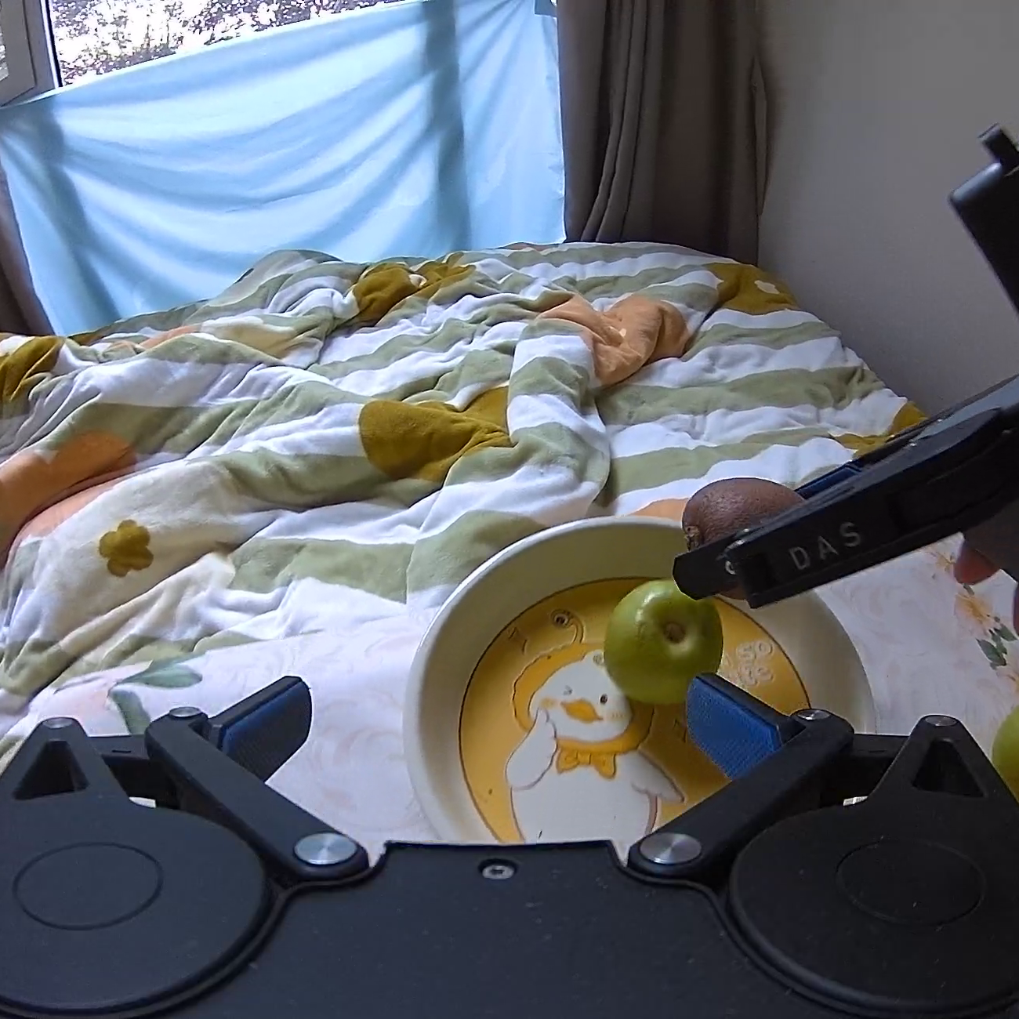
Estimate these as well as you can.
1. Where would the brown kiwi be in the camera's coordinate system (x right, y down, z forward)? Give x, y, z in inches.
(3.4, -0.6, 8.3)
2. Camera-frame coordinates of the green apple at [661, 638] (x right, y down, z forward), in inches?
(2.3, 1.3, 8.0)
